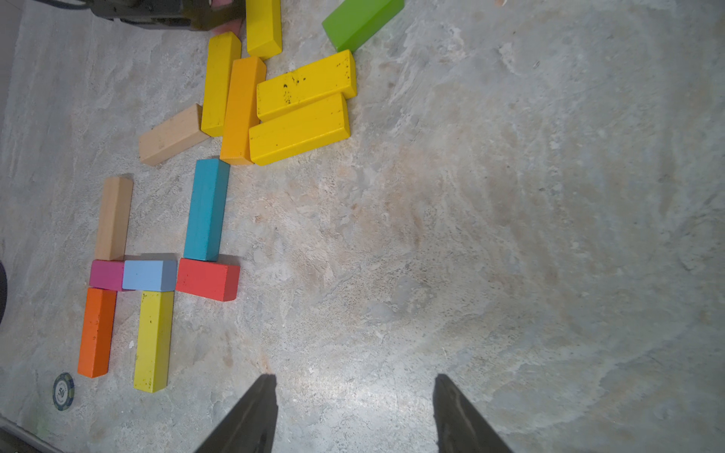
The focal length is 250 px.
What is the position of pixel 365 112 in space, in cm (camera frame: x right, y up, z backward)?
(1.1, 9.6, -20.7)

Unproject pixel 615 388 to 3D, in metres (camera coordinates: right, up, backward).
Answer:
(0.145, -0.076, -0.139)

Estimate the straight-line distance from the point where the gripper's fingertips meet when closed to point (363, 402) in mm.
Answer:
108

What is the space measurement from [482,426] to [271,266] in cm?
19.1

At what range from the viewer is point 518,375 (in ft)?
0.507

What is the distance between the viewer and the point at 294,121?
8.36 inches

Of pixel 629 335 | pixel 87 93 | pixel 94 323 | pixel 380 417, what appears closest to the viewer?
pixel 629 335

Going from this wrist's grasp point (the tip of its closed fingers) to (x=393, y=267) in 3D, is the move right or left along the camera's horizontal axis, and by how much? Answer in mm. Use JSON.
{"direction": "right", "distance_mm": 30}

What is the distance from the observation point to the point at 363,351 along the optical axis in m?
0.189

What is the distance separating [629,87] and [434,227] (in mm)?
132

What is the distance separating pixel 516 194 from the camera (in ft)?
0.538

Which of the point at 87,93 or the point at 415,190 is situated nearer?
the point at 415,190

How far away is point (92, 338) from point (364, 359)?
1.024 ft

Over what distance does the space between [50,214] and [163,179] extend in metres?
0.240

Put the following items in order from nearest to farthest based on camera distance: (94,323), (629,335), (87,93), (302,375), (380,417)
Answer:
1. (629,335)
2. (380,417)
3. (302,375)
4. (94,323)
5. (87,93)

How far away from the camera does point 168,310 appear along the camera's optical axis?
25.8cm

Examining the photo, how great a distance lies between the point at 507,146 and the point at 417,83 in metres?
0.079

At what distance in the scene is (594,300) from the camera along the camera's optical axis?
14.6cm

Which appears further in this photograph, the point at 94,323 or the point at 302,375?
the point at 94,323

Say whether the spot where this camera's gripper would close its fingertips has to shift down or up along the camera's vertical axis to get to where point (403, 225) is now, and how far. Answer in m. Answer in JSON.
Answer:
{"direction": "up", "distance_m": 0.060}

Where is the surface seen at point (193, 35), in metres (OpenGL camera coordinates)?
(-0.181, 0.220, -0.293)

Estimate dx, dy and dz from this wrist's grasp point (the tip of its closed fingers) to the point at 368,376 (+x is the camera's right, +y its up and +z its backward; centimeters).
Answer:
(1.2, -4.2, -9.1)

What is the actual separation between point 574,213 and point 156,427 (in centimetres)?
39.3

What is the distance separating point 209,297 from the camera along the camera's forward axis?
227mm

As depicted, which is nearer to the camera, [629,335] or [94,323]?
[629,335]

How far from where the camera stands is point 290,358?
0.209m

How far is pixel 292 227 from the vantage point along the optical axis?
0.725ft
